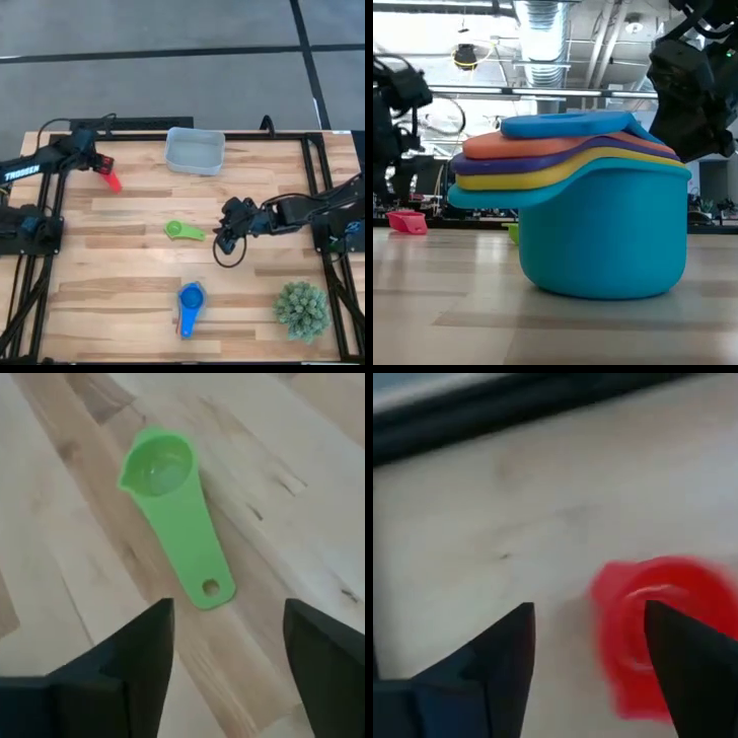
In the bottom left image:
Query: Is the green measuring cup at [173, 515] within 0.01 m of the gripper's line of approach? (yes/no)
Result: no
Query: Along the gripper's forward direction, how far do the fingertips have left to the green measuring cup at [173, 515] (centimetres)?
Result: 11.1 cm
